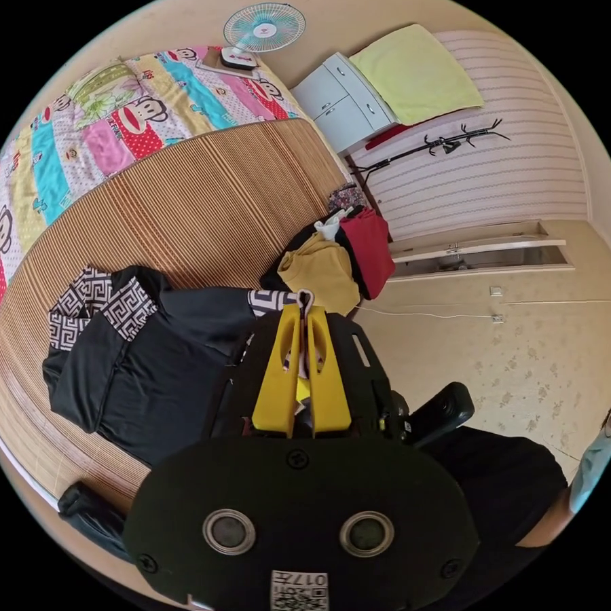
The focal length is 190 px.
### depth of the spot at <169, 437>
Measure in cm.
The spot at <169, 437> sits about 42.3 cm away.

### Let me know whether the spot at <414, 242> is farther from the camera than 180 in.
No.

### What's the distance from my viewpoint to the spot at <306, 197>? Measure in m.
It's 0.845 m away.

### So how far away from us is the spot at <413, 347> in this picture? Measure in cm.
I'd say 135.4 cm.

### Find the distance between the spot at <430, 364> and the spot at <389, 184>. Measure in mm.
Straight line: 2238 mm.

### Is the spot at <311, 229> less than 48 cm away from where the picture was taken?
No.

